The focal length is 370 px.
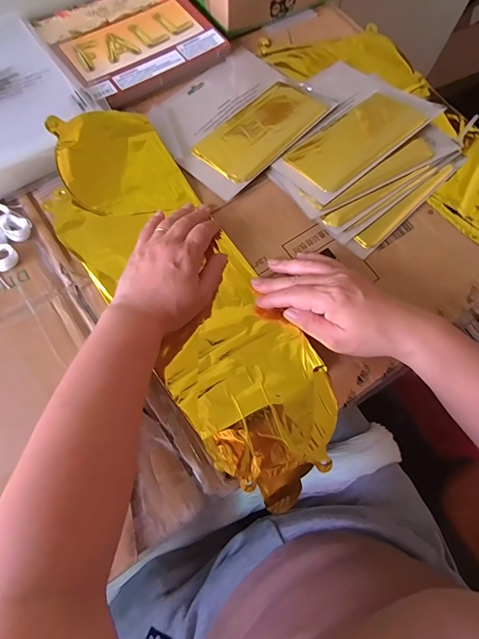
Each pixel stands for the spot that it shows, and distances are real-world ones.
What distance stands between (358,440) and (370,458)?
26mm

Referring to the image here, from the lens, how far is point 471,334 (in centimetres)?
71.2

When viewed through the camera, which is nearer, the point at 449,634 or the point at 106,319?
the point at 449,634

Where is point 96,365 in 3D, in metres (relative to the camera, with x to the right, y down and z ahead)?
(-0.109, 0.035, 0.280)

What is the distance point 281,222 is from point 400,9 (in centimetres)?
98.7

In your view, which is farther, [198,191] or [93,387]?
[198,191]

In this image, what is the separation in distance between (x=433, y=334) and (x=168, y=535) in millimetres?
286

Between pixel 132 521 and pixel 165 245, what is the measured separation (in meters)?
0.24

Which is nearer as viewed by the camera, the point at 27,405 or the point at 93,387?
the point at 93,387

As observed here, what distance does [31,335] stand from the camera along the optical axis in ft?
1.16

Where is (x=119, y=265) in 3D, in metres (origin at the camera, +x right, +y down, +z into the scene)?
(-0.126, -0.056, 0.384)

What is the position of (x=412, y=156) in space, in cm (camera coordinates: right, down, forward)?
(19.5, -18.4, 41.6)

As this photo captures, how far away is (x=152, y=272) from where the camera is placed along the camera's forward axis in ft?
1.09

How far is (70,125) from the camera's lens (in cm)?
38.5

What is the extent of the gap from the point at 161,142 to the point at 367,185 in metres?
0.24

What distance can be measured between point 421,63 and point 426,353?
3.841ft

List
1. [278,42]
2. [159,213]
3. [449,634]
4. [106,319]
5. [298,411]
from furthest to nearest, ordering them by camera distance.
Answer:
[278,42], [159,213], [298,411], [106,319], [449,634]

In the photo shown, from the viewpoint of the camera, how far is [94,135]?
0.40 m

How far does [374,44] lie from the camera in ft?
1.63

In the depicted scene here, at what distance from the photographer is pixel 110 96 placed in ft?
1.42

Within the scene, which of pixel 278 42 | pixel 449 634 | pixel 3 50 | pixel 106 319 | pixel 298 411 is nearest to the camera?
pixel 449 634

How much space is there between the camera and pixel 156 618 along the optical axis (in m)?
0.40

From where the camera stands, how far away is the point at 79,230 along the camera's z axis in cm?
39.0
